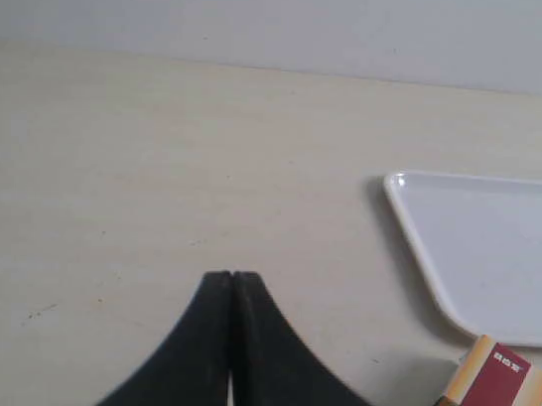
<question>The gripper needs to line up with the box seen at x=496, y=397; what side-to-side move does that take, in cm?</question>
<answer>13.8cm to the right</answer>
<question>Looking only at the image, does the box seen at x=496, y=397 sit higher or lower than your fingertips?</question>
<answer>Lower</answer>
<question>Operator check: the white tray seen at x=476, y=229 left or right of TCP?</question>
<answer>Right</answer>
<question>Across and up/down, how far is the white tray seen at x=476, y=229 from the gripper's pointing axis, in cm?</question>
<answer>21.0cm to the right / 12.0cm down</answer>
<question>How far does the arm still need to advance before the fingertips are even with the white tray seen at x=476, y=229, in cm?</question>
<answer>~28.2cm</answer>
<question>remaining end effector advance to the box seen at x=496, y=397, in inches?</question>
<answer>~4.0in</answer>
